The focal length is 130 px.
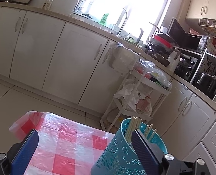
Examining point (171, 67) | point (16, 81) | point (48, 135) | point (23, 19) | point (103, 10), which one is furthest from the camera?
point (103, 10)

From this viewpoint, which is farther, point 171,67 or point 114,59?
point 171,67

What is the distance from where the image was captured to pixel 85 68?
1042 millimetres

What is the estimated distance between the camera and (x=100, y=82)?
1.109 meters

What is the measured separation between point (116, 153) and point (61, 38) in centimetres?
94.6

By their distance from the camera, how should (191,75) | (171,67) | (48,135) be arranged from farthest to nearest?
1. (171,67)
2. (191,75)
3. (48,135)

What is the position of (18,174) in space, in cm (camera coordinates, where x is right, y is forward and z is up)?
(-5.6, 5.3, -5.8)

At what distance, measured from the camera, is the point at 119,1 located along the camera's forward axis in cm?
138.4

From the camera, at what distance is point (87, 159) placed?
30.1 cm

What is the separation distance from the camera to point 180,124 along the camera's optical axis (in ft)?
2.957

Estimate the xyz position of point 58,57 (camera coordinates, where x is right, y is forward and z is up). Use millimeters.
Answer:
(-396, 968, 257)

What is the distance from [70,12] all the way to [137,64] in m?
1.009

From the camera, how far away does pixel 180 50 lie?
4.058 ft

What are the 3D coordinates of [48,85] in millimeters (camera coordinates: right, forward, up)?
(-530, 1059, 18)

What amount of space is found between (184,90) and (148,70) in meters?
0.442

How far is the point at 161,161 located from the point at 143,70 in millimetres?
834

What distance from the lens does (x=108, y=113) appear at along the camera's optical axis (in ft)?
3.680

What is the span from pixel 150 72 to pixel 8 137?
104.4 cm

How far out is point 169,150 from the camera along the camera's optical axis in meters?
0.874

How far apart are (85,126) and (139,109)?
81.0cm

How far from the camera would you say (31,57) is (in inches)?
36.33

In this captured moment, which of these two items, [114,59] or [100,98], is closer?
[114,59]

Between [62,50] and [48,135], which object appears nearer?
[48,135]
